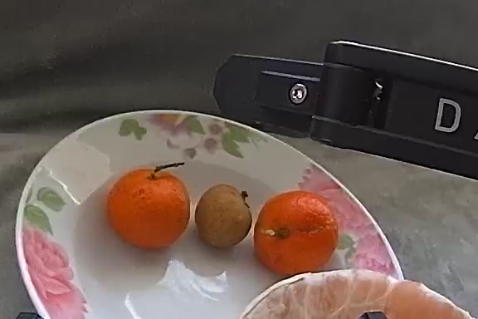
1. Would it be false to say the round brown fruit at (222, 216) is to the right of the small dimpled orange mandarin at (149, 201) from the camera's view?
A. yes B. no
B
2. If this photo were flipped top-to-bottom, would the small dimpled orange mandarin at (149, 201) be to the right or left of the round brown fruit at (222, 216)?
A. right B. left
B
